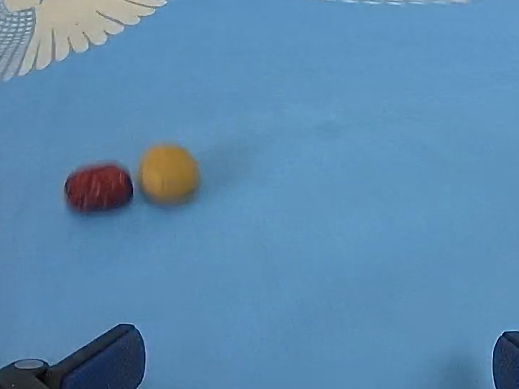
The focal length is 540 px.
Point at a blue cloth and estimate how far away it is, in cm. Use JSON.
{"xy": [396, 193], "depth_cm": 22.4}
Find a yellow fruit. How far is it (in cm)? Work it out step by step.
Position in the image: (170, 173)
Edge pixels: (169, 144), (169, 205)
Apparent size = 205 - 144 = 61 px
Actual size: about 2.6 cm
Depth = focal length * actual size / apparent size = 540 * 2.6 / 61 = 23.0 cm
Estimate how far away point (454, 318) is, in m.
0.181
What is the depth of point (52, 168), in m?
0.253
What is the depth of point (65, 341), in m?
0.183
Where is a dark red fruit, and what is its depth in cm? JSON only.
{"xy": [98, 187], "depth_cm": 22.3}
